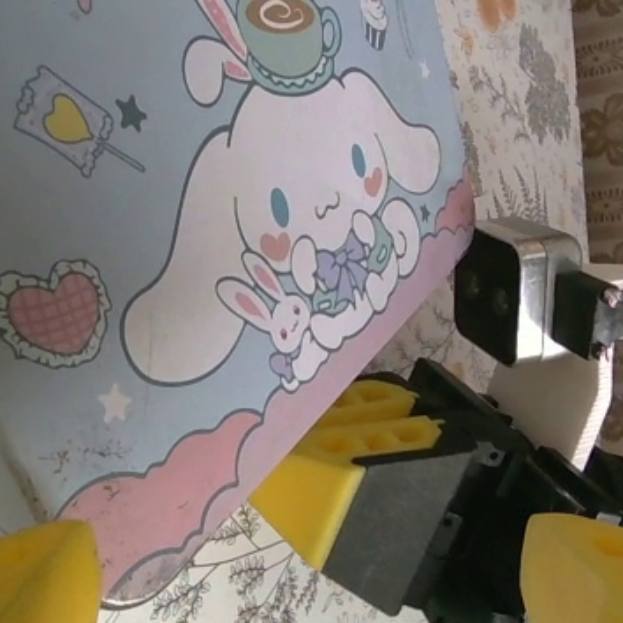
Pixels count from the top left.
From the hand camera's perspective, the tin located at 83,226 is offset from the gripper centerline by 37 mm up.
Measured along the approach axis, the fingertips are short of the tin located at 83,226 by 28 mm.
